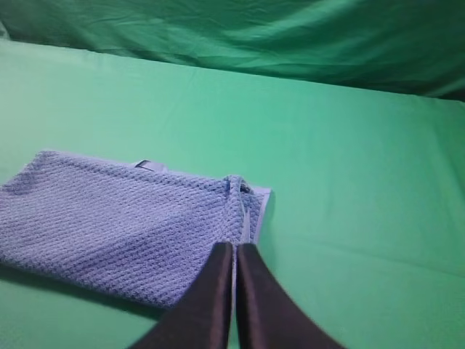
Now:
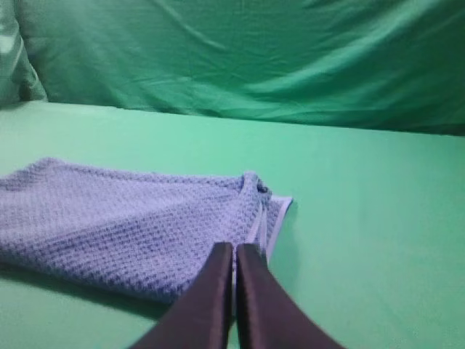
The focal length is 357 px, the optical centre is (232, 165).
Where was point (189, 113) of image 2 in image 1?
[166, 58]
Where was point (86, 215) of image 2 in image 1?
[96, 226]
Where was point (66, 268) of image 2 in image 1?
[94, 285]
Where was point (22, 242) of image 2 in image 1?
[51, 261]
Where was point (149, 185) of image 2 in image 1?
[145, 185]
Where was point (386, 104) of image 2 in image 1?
[363, 60]
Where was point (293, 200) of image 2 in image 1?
[272, 192]
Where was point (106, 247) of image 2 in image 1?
[122, 264]
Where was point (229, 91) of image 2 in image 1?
[206, 37]
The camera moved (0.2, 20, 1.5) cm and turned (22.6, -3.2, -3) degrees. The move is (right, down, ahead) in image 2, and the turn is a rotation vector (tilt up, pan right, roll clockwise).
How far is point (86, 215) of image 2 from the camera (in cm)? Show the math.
In image 1: (96, 226)
Lens distortion: small
With the camera's turn undone = (96, 226) rotated by (-22.6, 3.2, 3) degrees = (92, 379)
Shift in y = 379 − 215 = 164 px
Pixels from centre = 379 − 165 = 214 px
Depth = (focal length × move down − pixels from centre × move ahead) ÷ shift = (357 × 20 − 214 × 1.5) ÷ 164 = (7140 − 321) ÷ 164 = 6819 ÷ 164 = 41.6 cm
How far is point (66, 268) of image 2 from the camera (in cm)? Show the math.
In image 1: (94, 285)
Lens distortion: small
With the camera's turn undone = (94, 285) rotated by (-22.6, 3.2, 3) degrees = (74, 462)
Shift in y = 462 − 268 = 194 px
Pixels from centre = 462 − 165 = 297 px
Depth = (focal length × move down − pixels from centre × move ahead) ÷ shift = (357 × 20 − 297 × 1.5) ÷ 194 = (7140 − 445.5) ÷ 194 = 6694.5 ÷ 194 = 34.5 cm
